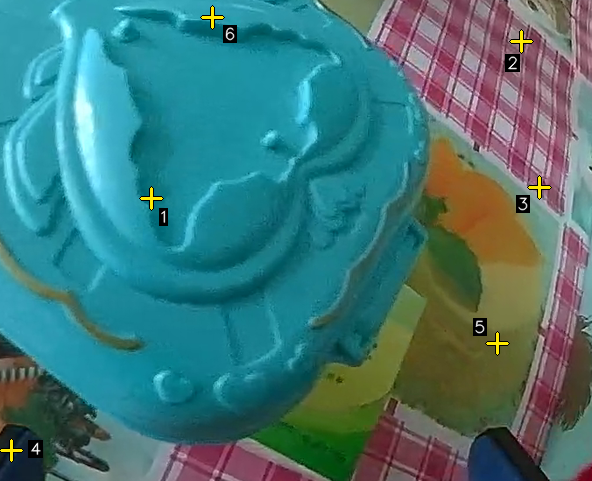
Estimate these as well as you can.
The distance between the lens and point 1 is 65 millimeters.
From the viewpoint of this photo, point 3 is 239 millimeters away.
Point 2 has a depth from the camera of 278 millimeters.
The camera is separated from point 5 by 198 millimeters.
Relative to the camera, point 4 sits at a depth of 88 millimeters.
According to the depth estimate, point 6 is 76 millimeters from the camera.
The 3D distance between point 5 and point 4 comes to 174 millimeters.
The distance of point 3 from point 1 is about 221 millimeters.
